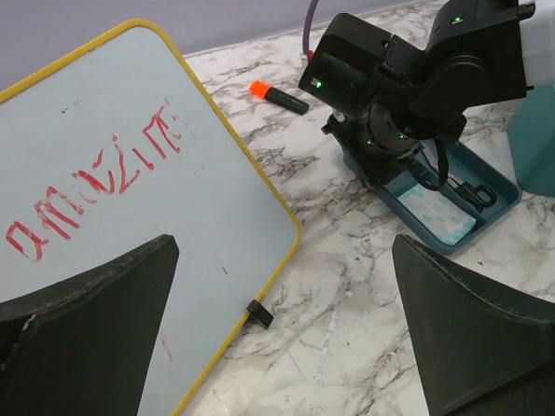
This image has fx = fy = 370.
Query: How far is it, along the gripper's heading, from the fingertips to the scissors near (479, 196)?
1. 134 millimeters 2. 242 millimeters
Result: 2
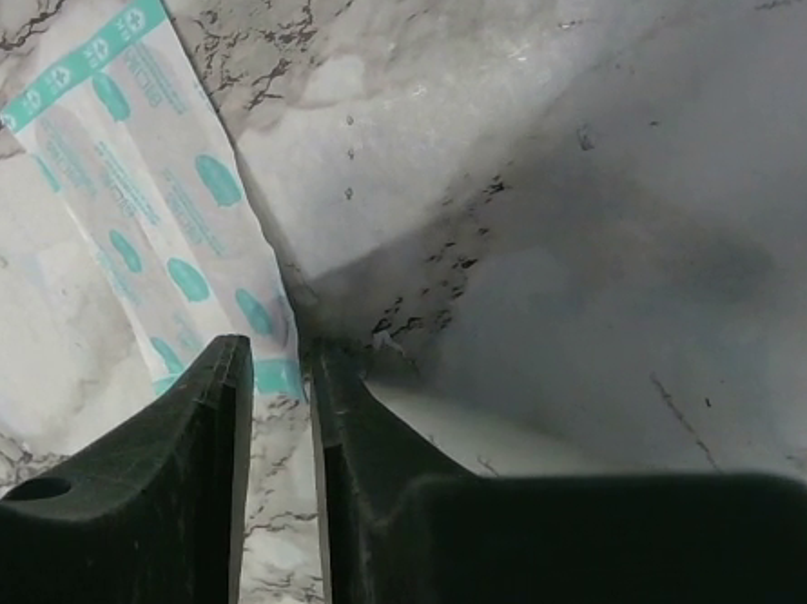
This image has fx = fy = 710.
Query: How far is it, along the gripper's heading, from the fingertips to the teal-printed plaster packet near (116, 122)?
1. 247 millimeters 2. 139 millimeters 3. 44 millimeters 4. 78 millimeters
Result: 3
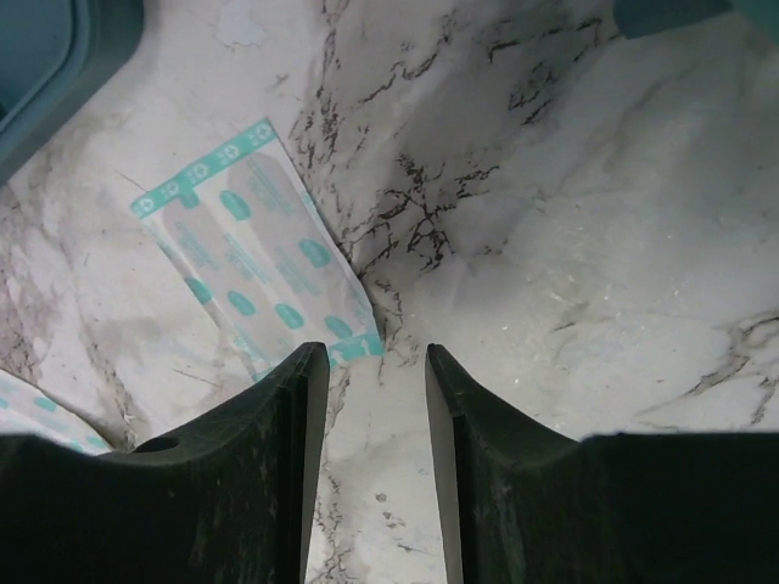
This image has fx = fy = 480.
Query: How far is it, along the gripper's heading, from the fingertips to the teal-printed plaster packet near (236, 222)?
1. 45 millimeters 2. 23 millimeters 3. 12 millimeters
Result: 1
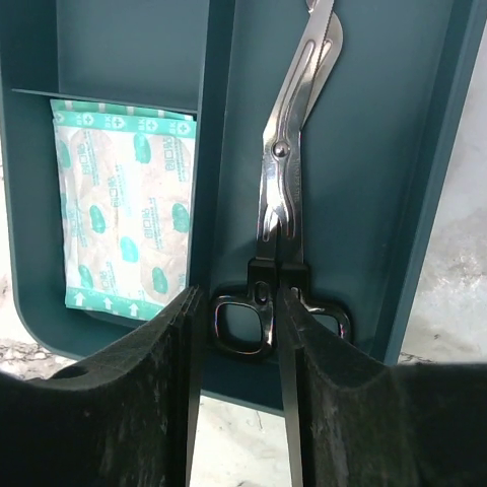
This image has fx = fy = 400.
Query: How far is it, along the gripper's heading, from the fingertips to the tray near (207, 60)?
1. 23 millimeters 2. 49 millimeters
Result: 2
